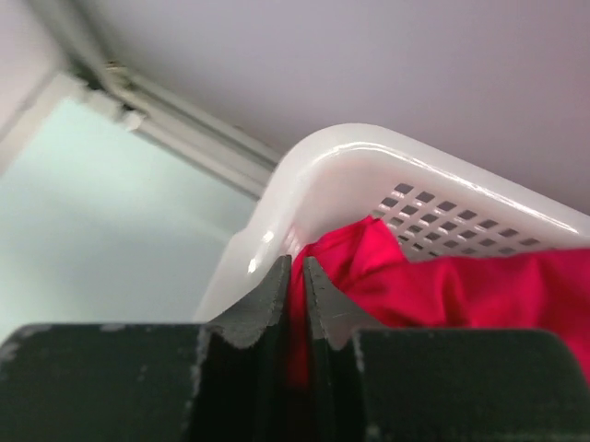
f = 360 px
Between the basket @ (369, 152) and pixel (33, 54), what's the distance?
About 220 mm
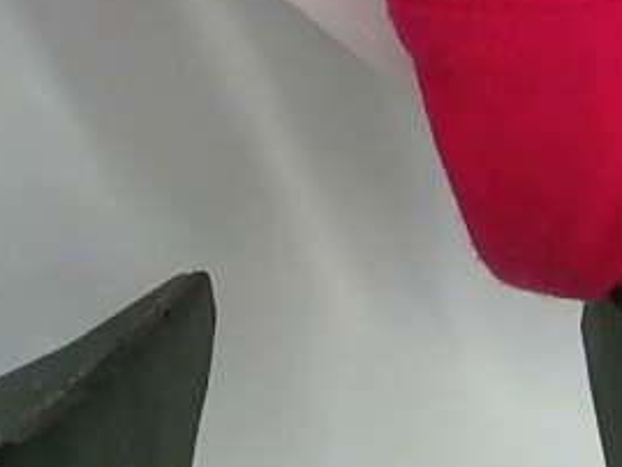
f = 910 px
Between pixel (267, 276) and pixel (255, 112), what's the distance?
About 40 mm
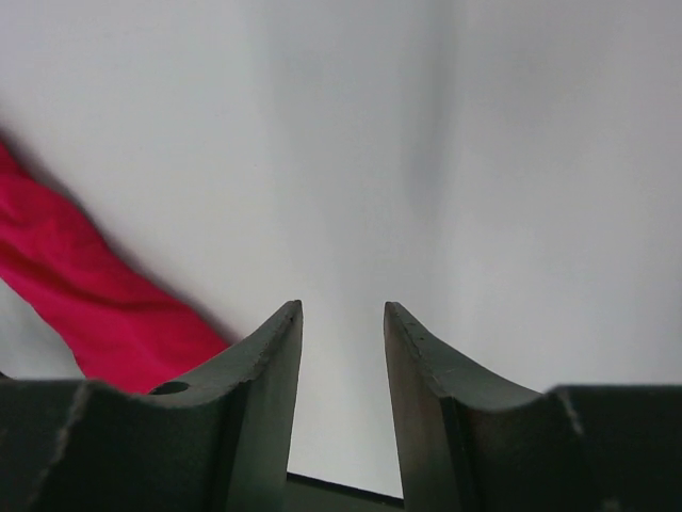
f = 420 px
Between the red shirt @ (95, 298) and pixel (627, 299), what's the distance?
About 380 mm
